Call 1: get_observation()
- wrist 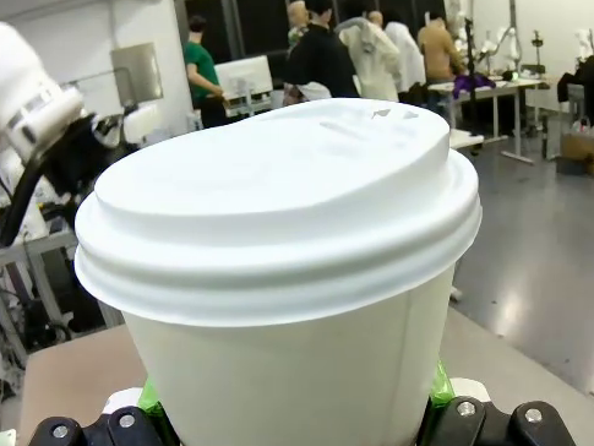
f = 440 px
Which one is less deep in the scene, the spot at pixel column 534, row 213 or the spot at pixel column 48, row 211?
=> The spot at pixel column 48, row 211, it seems.
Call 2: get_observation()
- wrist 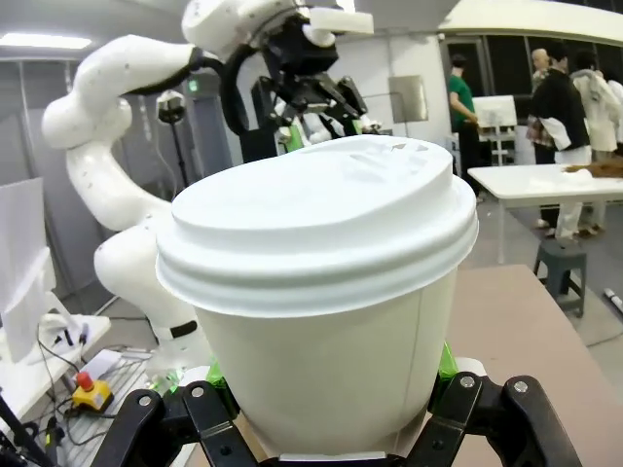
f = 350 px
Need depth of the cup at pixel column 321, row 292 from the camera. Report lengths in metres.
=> The cup at pixel column 321, row 292 sits about 0.06 metres away.
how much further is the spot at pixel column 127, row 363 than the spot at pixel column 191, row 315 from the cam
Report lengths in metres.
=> The gap is 0.21 metres.
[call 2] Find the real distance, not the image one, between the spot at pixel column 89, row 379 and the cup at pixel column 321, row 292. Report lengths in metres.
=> About 0.88 metres.
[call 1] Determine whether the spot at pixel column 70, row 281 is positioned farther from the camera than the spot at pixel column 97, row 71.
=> no
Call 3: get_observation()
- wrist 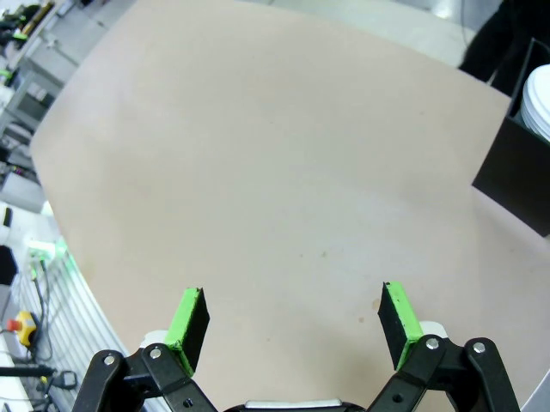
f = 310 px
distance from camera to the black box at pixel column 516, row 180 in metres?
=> That's 0.23 metres.
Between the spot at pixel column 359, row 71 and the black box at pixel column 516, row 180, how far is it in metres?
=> It comes to 0.26 metres.
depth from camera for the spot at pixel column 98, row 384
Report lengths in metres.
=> Depth: 0.07 metres.
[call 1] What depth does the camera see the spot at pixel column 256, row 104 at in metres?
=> Close to 5.11 metres.
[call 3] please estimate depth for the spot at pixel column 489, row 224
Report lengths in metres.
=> It's about 0.29 metres away.
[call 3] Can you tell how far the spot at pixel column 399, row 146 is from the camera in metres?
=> Its depth is about 0.35 metres.
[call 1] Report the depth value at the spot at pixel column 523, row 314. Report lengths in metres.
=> 2.08 metres, roughly.
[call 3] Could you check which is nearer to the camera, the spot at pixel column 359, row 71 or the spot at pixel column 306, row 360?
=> The nearer one is the spot at pixel column 306, row 360.
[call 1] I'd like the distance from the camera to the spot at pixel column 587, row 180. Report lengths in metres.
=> 3.57 metres, roughly.
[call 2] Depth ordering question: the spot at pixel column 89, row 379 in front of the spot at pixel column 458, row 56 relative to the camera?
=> yes
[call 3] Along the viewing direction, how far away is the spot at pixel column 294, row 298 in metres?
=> Somewhere near 0.34 metres.
